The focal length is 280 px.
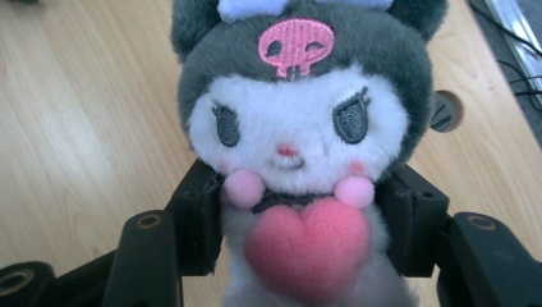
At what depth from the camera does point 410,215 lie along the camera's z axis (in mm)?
72

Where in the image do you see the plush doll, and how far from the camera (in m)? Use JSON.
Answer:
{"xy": [297, 150], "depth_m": 0.072}

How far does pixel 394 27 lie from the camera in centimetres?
6.7

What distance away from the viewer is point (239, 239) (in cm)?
8.0

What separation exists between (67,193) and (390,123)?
1.117ft

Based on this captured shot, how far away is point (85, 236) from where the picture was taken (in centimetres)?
29.7

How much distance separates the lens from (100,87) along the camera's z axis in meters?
0.301

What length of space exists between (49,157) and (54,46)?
0.398 ft

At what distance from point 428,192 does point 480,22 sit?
117.4cm

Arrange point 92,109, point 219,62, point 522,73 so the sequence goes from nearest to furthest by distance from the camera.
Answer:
1. point 219,62
2. point 92,109
3. point 522,73

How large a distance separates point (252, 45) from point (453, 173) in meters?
0.329

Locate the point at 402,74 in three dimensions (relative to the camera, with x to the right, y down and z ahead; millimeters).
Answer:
(32, -19, 68)

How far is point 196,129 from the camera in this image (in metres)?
0.079

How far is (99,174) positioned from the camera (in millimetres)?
299

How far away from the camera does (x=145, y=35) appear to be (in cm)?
30.4

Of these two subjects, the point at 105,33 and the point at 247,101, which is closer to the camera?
the point at 247,101

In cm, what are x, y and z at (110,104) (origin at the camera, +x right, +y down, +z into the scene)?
(-17.4, -5.3, 30.1)

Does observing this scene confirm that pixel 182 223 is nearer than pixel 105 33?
Yes
